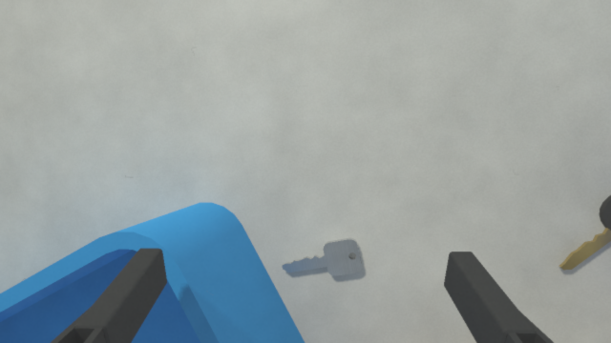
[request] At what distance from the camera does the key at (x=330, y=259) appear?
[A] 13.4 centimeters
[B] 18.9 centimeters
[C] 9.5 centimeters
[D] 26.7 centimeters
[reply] [B] 18.9 centimeters
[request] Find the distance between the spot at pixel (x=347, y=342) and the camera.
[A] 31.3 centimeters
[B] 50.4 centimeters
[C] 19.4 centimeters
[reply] [C] 19.4 centimeters
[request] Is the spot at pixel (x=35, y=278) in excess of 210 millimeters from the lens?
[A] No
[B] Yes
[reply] [A] No
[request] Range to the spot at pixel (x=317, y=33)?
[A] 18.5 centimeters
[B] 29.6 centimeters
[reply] [A] 18.5 centimeters
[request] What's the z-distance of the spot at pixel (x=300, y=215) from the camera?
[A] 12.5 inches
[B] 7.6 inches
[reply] [B] 7.6 inches
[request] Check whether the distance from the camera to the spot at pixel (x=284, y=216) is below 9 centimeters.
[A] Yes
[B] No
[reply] [B] No
